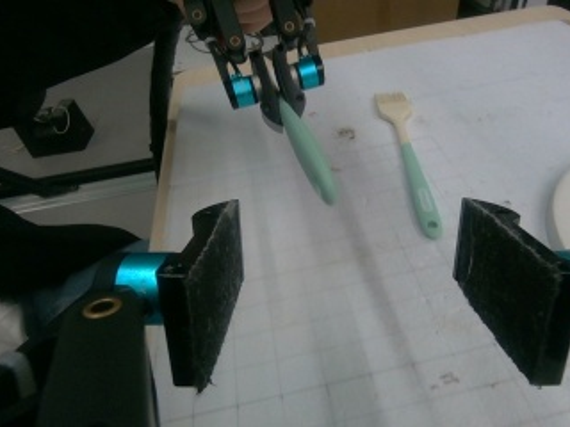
The depth of the held handle located at (312, 169) is 0.149 m.
Looking at point (547, 392) and point (134, 82), the one further back is point (134, 82).
The scene depth at point (513, 47) is 0.452 m.
